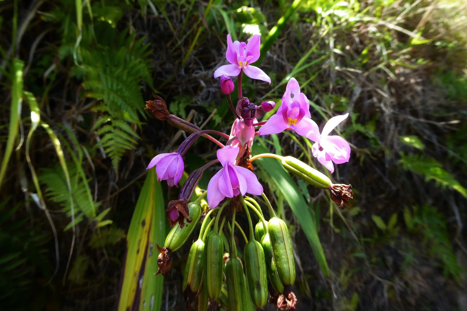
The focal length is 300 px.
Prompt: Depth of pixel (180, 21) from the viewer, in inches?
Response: Approximately 13.5 inches

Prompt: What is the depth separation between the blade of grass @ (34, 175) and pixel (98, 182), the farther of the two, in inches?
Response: Approximately 2.6 inches

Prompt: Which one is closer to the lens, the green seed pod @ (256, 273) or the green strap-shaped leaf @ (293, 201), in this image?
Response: The green seed pod

